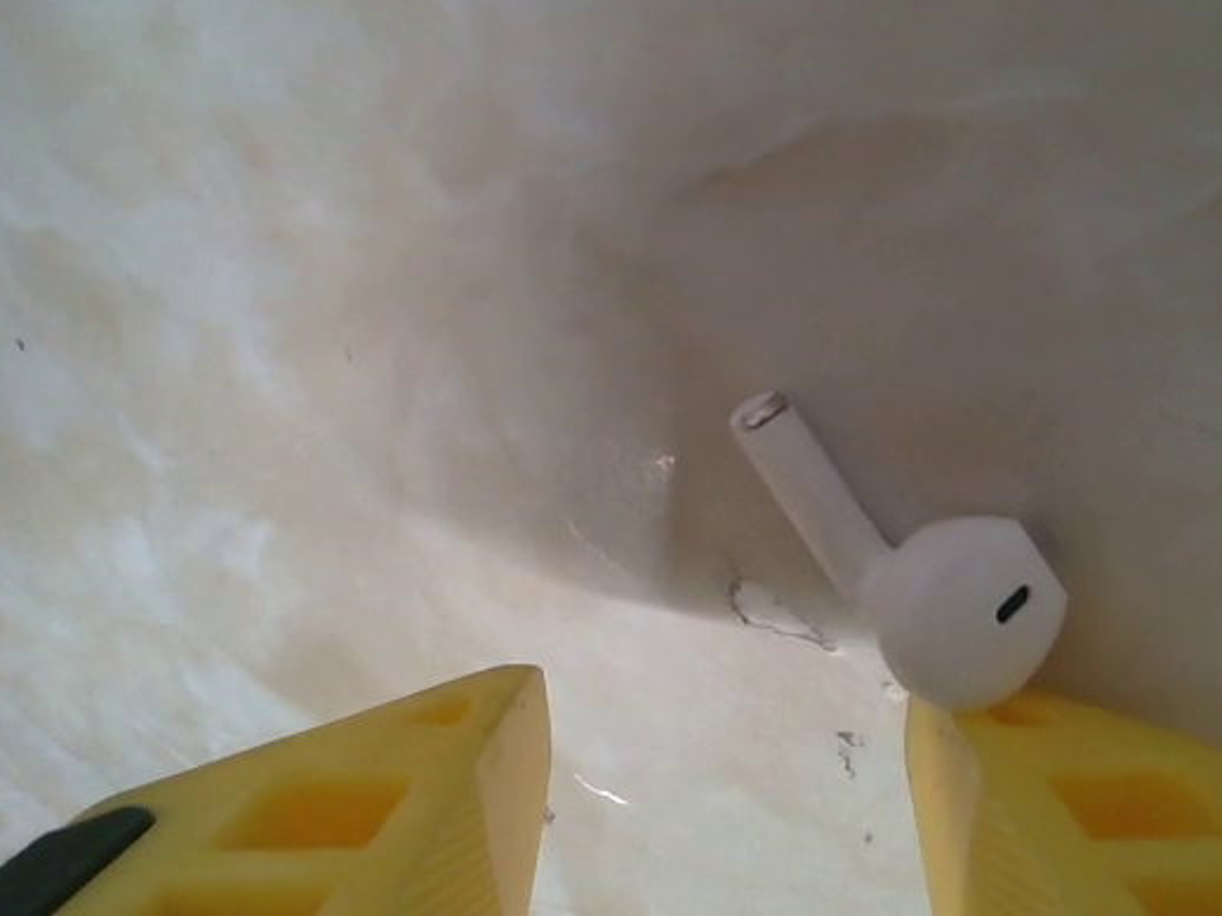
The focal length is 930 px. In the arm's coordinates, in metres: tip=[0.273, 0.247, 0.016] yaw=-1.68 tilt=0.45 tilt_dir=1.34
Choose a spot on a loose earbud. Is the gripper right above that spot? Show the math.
Loose earbud: pixel (961, 599)
Going straight down, the gripper lands at: (760, 666)
Offset right in the picture: about 0.020 m
Offset up in the picture: about 0.018 m
Picture right, in the arm's axes = (cos(yaw), sin(yaw)) = (cos(-1.68), sin(-1.68)) = (-0.109, -0.994)
Picture up, in the arm's axes = (-sin(yaw), cos(yaw)) = (0.994, -0.109)
Move = offset right * picture right + offset up * picture up = 0.020 * (-0.109, -0.994) + 0.018 * (0.994, -0.109) = (0.016, -0.022) m
Goal = tip + move = (0.273, 0.247) + (0.016, -0.022) = (0.289, 0.225) m
Length of the move = sqrt(0.016^2 + (-0.022)^2) = 0.027 m
Lined up (within 0.02 m)? 0.027 >= 0.02, so no
